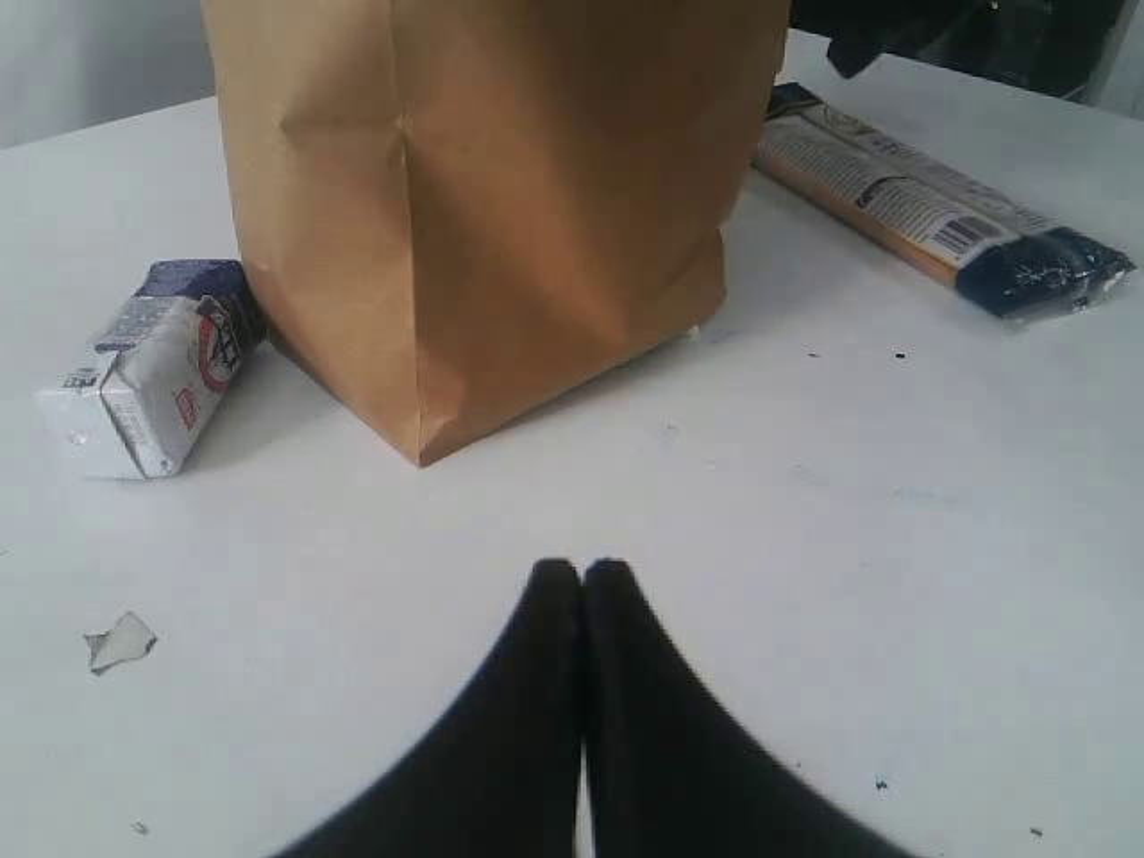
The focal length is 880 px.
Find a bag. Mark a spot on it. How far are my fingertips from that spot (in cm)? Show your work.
Where the fingertips would meet: pixel (581, 624), depth ≈ 12.0 cm
Bag: pixel (503, 199), depth ≈ 31.7 cm
Forward = object depth − fingertip depth = 31.7 − 12.0 = 19.7 cm
Right of the fingertips ≈ -2.5 cm
Down from the fingertips ≈ -10.0 cm
Total distance = √(forward² + right² + down²) = √(19.7² + (-2.5)² + (-10.0)²) = 22.2 cm
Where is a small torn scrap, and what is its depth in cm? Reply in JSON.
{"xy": [118, 640], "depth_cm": 30.1}
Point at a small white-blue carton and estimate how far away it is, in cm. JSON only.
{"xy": [152, 367], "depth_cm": 34.5}
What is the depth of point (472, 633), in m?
0.303
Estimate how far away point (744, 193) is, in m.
0.584
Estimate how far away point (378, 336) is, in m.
0.346
